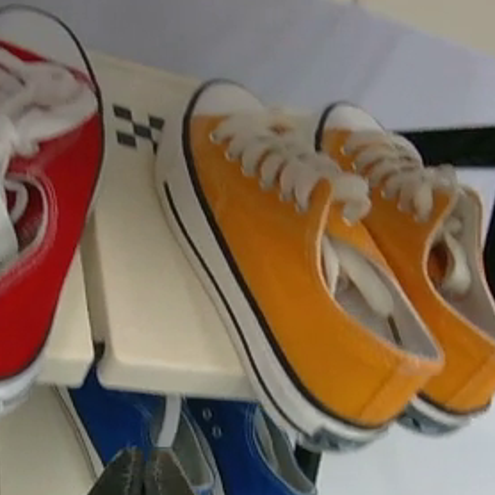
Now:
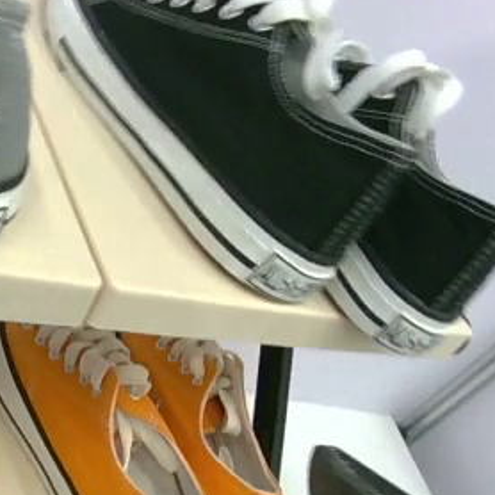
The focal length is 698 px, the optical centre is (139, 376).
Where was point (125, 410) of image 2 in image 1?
[333, 236]
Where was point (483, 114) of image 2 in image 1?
out of view
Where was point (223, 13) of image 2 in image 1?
out of view
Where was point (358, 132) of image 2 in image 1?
out of view
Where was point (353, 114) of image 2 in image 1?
out of view
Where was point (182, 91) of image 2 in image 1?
out of view
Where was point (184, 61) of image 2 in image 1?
out of view
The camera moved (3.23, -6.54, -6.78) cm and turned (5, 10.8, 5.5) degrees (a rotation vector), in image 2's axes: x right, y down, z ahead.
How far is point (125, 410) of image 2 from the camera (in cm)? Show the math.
In image 1: (333, 236)
Lens distortion: small
Without the rotation = (333, 236) rotated by (-5, -10.8, -5.5) degrees = (185, 291)
Shift in y = 291 - 410 = -119 px
Pixels from centre = 291 - 376 = -85 px
Depth = (focal length · move down - pixels from centre · move ahead) / shift = (698 · (-6.54) - (-85) · (-6.78)) / (-119) = (-4564.92 - 576.3) / (-119) = -5141.22 / (-119) = 43.2 cm
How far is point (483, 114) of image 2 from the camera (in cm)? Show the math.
In image 1: out of view, so can't triangulate
Estimated depth ≈ 68.0 cm
